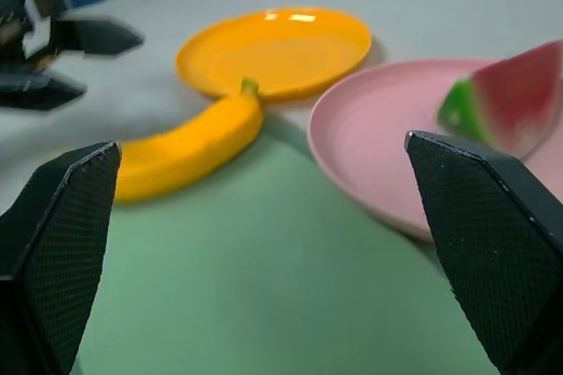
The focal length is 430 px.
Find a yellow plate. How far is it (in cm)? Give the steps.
Position in the image: (296, 50)
Edges: (176, 63), (370, 47)
Size in pixels = sqrt((370 - 176)^2 + (63 - 47)^2) = 195 px
True size: about 19.3 cm
Distance = focal length * true size / size in pixels = 430 * 19.3 / 195 = 42.6 cm
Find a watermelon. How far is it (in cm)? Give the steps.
Position in the image: (504, 106)
Edges: (494, 64), (528, 152)
Size in pixels = sqrt((528 - 494)^2 + (152 - 64)^2) = 94 px
True size: about 5.8 cm
Distance = focal length * true size / size in pixels = 430 * 5.8 / 94 = 26.5 cm
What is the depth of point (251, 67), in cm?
43.6
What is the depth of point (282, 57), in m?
0.442
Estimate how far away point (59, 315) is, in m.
0.067
